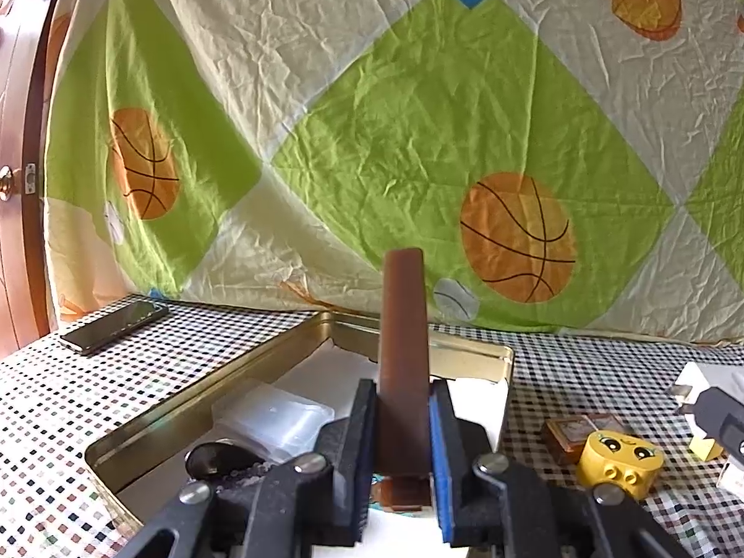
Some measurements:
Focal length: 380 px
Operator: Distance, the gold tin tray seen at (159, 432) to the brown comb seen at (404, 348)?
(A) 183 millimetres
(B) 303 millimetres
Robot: A
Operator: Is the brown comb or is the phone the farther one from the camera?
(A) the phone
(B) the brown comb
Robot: A
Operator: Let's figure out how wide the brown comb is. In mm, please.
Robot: 16 millimetres
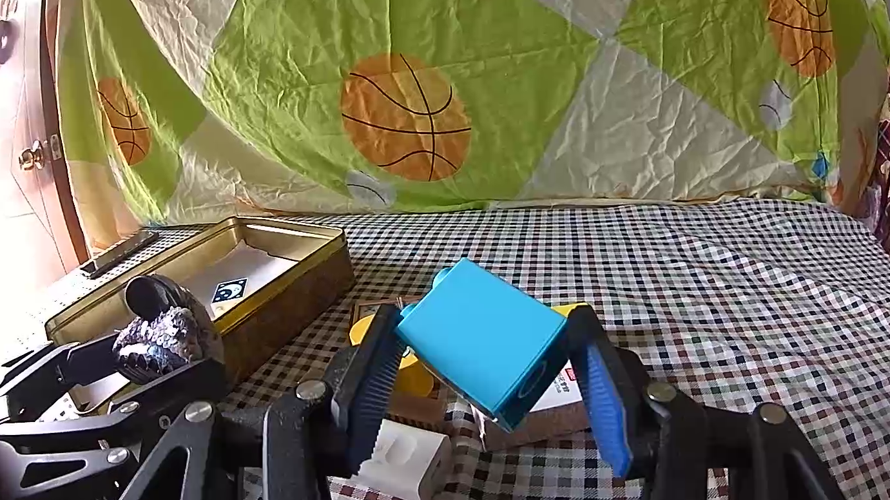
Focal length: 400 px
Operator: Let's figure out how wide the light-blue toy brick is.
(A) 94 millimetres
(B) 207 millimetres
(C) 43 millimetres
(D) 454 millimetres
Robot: C
